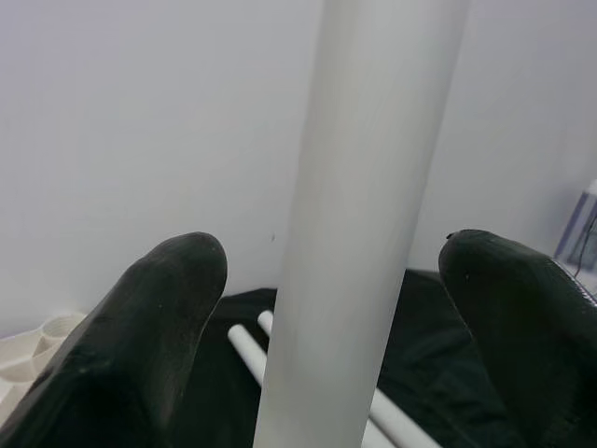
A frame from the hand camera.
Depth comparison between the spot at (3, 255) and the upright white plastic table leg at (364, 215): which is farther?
The spot at (3, 255).

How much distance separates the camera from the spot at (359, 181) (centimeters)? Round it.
9 centimeters.

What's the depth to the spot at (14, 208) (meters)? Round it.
0.40 meters.

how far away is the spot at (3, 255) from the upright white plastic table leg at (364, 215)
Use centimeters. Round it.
46 centimeters.

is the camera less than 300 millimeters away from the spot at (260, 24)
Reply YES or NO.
NO.

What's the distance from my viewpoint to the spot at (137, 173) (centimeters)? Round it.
45 centimeters.

